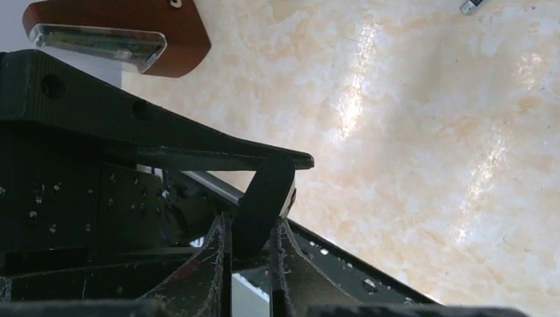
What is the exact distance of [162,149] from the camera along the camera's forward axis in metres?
0.15

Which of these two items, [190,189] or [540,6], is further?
[190,189]

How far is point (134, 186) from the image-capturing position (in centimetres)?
17.4

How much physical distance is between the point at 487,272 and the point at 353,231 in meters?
0.14

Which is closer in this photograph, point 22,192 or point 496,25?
point 22,192

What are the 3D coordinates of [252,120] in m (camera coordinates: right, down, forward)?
(-0.035, -0.048, 0.493)

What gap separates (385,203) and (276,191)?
29.3cm

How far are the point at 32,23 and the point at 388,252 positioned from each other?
441 mm

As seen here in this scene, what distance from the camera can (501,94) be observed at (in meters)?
0.32

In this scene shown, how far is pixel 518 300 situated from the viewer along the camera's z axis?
343 mm

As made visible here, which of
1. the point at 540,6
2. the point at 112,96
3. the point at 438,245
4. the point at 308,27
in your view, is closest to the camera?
the point at 112,96

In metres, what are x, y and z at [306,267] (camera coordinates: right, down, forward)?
(0.006, 0.027, 0.093)

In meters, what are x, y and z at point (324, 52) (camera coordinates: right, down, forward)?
(0.047, -0.112, 0.411)

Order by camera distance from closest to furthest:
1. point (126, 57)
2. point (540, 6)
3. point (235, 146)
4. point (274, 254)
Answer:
point (274, 254) < point (235, 146) < point (540, 6) < point (126, 57)

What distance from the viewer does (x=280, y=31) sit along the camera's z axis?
44.0cm

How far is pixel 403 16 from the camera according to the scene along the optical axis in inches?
13.96

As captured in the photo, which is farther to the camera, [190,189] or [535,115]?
[190,189]

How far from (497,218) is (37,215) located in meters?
0.35

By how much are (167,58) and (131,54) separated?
0.05 metres

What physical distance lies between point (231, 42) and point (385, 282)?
1.119 ft

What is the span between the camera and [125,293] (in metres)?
0.13

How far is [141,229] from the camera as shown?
7.03 inches

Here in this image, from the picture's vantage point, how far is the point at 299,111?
44.6 cm
